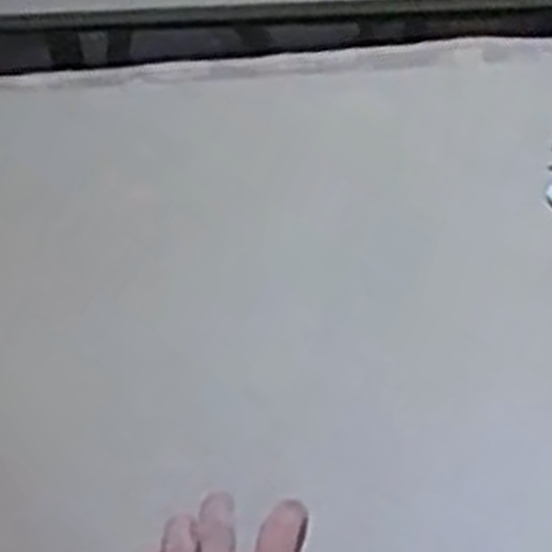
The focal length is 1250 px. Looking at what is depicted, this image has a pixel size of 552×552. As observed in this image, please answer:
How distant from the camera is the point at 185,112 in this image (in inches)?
42.04

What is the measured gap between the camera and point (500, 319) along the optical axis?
83.6cm

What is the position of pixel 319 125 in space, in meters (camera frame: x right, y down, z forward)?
(0.036, -0.124, 1.031)

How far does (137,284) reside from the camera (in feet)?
3.063

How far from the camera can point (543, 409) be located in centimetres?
75.6

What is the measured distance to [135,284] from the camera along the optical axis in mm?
935

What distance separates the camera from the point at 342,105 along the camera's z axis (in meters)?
1.043

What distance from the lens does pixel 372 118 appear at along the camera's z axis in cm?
102.6

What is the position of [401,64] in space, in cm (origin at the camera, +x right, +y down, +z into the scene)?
(11.0, -18.5, 108.6)

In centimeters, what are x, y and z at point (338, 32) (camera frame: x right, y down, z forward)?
(6.6, -25.9, 132.6)

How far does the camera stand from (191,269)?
94.3cm

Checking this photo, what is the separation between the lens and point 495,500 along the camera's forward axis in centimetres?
70.5
